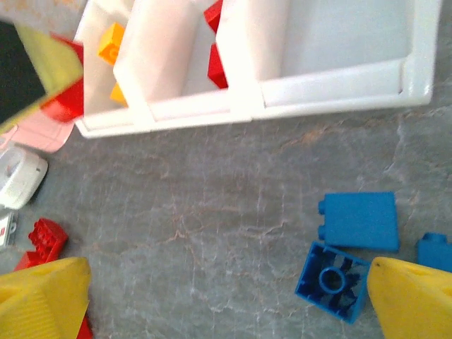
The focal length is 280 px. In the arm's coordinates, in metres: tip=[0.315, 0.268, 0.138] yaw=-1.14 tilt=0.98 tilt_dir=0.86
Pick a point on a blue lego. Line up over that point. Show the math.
Blue lego: at (333, 279)
Spot straight below the gripper: (304, 275)
Offset right in the picture ≈ 0.014 m
Offset up in the picture ≈ -0.002 m
Picture right, in the arm's axes = (cos(yaw), sin(yaw)) = (cos(-1.14), sin(-1.14)) = (0.418, -0.909)
Picture up, in the arm's axes = (-sin(yaw), cos(yaw)) = (0.909, 0.418)
Move = offset right × picture right + offset up × picture up = 0.014 × (0.418, -0.909) + (-0.002) × (0.909, 0.418) = (0.004, -0.014) m
Goal = tip + move = (0.315, 0.268) + (0.004, -0.014) = (0.319, 0.254) m
Distance to move = √(0.004² + (-0.014)²) = 0.015 m
Lined up already (within 0.02 m)? 0.015 < 0.02, so yes
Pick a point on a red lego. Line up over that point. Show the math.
Red lego: at (215, 73)
Spot straight below the gripper: (304, 275)
Offset right in the picture ≈ -0.063 m
Offset up in the picture ≈ 0.173 m
Picture right, in the arm's axes = (cos(yaw), sin(yaw)) = (cos(-1.14), sin(-1.14)) = (0.418, -0.909)
Picture up, in the arm's axes = (-sin(yaw), cos(yaw)) = (0.909, 0.418)
Move = offset right × picture right + offset up × picture up = -0.063 × (0.418, -0.909) + 0.173 × (0.909, 0.418) = (0.131, 0.130) m
Goal = tip + move = (0.315, 0.268) + (0.131, 0.130) = (0.446, 0.398) m
Distance to move = √(0.131² + 0.130²) = 0.185 m
Lined up already (within 0.02 m)? 0.185 ≥ 0.02, so no
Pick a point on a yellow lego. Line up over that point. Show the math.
Yellow lego: at (111, 38)
Spot straight below the gripper: (304, 275)
Offset right in the picture ≈ -0.196 m
Offset up in the picture ≈ 0.267 m
Picture right, in the arm's axes = (cos(yaw), sin(yaw)) = (cos(-1.14), sin(-1.14)) = (0.418, -0.909)
Picture up, in the arm's axes = (-sin(yaw), cos(yaw)) = (0.909, 0.418)
Move = offset right × picture right + offset up × picture up = -0.196 × (0.418, -0.909) + 0.267 × (0.909, 0.418) = (0.161, 0.290) m
Goal = tip + move = (0.315, 0.268) + (0.161, 0.290) = (0.476, 0.558) m
Distance to move = √(0.161² + 0.290²) = 0.332 m
Lined up already (within 0.02 m)? 0.332 ≥ 0.02, so no
